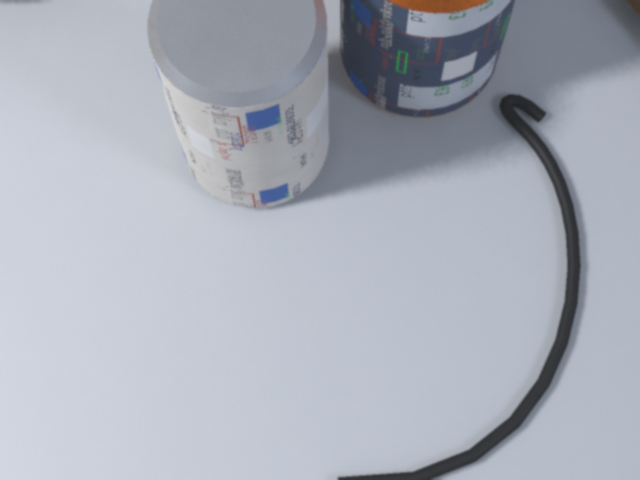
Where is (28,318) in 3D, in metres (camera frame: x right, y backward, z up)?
(-0.128, -0.545, -0.034)

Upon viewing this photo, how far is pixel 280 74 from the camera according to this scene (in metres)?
0.44

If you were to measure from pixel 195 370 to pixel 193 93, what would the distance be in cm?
14.2

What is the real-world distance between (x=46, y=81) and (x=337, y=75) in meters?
0.14

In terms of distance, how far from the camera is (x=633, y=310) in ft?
1.78

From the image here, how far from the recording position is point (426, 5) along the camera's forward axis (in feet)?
1.53

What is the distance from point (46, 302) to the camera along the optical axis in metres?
0.55

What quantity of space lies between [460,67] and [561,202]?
8.0 centimetres

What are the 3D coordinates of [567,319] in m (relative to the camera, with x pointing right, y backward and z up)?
(0.107, -0.536, -0.034)

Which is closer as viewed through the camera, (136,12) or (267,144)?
(267,144)

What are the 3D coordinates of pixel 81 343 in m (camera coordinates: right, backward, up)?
(-0.104, -0.541, -0.045)

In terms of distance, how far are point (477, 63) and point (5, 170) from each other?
0.22 meters

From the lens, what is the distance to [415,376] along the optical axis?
1.756 feet

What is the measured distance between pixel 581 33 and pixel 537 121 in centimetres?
5.2

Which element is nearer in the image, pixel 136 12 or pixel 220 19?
pixel 220 19

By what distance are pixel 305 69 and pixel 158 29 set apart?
5.5cm

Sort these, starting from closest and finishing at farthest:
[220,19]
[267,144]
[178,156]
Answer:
[220,19] → [267,144] → [178,156]

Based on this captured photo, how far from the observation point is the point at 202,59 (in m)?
0.45

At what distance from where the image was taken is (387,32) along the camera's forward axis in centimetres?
49.5

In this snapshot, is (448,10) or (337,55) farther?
(337,55)

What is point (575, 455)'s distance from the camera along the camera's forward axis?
524 mm

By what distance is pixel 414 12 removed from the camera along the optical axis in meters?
0.47

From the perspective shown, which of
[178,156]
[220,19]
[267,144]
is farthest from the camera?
[178,156]
